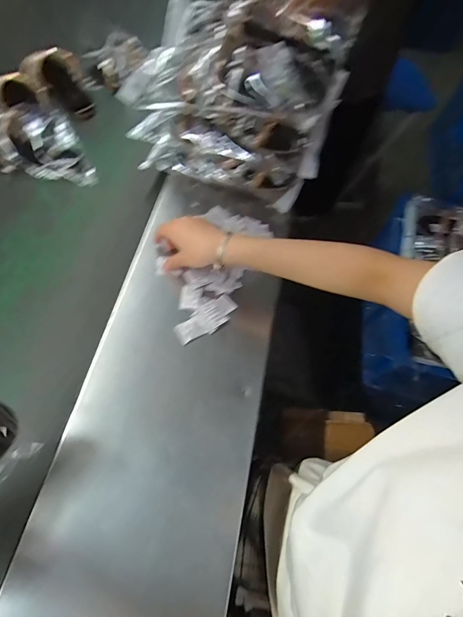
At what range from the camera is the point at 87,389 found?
39.9 centimetres

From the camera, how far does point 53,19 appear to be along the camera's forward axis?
2.949ft

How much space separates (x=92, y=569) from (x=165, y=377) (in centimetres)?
26.8

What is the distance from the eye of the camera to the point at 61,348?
45.2 centimetres

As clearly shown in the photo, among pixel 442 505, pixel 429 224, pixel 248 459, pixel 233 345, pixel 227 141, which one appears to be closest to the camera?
pixel 442 505

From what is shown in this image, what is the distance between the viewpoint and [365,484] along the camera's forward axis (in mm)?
293

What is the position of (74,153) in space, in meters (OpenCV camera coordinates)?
(-0.318, -0.309, 0.645)

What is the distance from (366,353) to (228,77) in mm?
792

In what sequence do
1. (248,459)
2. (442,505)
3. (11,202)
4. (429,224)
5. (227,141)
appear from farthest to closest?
(429,224) → (11,202) → (227,141) → (248,459) → (442,505)

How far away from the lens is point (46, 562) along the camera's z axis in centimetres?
36.5

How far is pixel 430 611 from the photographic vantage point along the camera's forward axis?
0.656 ft

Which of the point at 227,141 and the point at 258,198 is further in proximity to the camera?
the point at 258,198

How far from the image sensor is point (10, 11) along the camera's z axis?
925 millimetres

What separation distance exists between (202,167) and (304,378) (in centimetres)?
82.2

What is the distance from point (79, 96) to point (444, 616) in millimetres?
997

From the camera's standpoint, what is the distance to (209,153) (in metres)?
0.568

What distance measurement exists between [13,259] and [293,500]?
610mm

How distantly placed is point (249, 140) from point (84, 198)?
13.00 inches

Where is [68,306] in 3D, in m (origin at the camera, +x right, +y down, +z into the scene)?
(-0.254, -0.003, 0.480)

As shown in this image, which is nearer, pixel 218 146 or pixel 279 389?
pixel 218 146

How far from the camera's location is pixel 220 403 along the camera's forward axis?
0.433m

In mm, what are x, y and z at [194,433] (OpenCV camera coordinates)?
(-50, 167, 413)

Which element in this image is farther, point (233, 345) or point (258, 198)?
point (258, 198)
